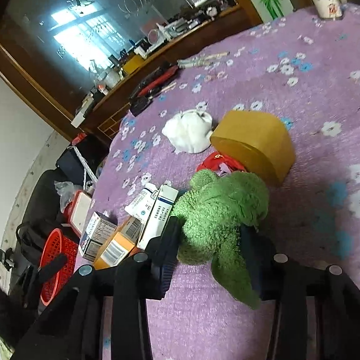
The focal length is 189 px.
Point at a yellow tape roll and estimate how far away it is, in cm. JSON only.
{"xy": [255, 142], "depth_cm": 12.7}
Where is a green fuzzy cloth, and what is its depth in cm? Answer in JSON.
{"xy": [221, 210], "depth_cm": 10.8}
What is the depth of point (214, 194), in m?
0.118
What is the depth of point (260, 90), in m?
0.263
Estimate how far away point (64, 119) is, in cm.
115.5
